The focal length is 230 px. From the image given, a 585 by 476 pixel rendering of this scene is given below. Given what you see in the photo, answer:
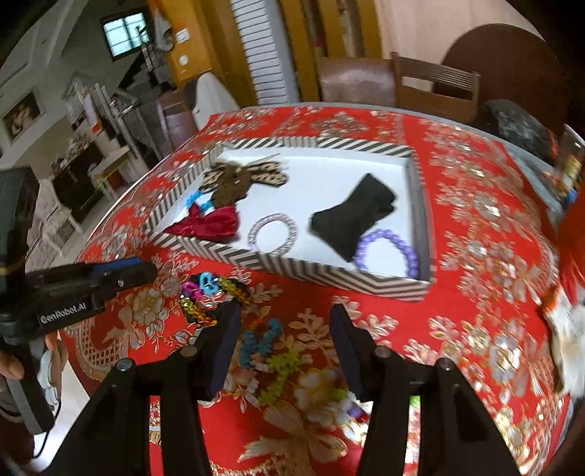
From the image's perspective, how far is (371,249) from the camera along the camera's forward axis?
0.21 metres

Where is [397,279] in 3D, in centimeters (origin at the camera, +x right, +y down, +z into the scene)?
(8.6, 2.1, 15.1)

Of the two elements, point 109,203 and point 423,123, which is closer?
point 423,123

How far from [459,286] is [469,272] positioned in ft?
0.08

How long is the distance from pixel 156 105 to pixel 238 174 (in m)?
1.15

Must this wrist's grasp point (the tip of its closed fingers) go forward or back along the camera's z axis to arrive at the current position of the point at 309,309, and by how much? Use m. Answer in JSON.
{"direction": "forward", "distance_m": 0.059}

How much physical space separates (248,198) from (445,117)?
35.73 inches

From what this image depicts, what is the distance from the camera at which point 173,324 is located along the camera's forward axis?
0.20m

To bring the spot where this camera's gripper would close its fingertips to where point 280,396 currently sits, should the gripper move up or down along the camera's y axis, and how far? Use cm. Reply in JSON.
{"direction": "down", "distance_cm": 7.4}

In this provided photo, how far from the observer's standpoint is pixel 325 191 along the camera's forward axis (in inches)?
10.96

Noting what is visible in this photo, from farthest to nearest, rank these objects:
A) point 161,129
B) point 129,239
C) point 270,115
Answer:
point 161,129, point 270,115, point 129,239

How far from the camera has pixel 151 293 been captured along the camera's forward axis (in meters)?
0.23

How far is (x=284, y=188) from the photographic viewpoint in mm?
298

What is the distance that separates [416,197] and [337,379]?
212mm

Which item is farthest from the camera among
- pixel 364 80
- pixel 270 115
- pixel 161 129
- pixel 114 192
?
pixel 114 192

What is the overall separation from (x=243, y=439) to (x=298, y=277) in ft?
0.49

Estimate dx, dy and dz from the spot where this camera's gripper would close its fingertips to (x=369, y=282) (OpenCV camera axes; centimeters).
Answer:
(6.7, -1.2, 3.6)

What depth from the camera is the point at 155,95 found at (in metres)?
2.43

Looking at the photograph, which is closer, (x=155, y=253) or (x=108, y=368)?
(x=108, y=368)

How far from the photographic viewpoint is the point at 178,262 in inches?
10.01

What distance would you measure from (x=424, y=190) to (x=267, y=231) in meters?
0.18

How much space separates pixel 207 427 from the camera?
0.438 feet

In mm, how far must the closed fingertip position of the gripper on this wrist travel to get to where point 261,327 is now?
66

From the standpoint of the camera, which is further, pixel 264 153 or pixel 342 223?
pixel 264 153

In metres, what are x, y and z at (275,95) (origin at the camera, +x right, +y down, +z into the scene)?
(-0.041, -0.855, 1.021)

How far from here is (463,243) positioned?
0.19 m

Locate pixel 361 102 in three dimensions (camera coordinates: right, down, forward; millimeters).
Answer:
(359, -672, 808)
